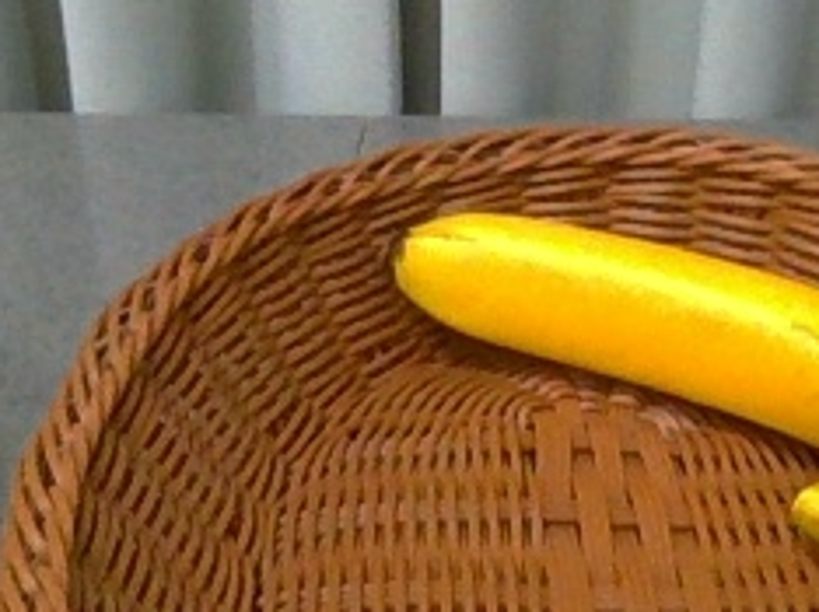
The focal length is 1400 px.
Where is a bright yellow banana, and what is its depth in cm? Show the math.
Pixel: (754, 344)
Edge pixels: (700, 400), (751, 266)
Span in pixels = sqrt((751 - 700)^2 + (400 - 266)^2) = 143 px
Actual span ≈ 4.0 cm
Depth = focal length * actual span / span in pixels = 1400 * 4.0 / 143 = 39.2 cm
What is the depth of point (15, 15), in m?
0.658
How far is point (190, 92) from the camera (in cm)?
67.3
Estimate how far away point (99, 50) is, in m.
0.647
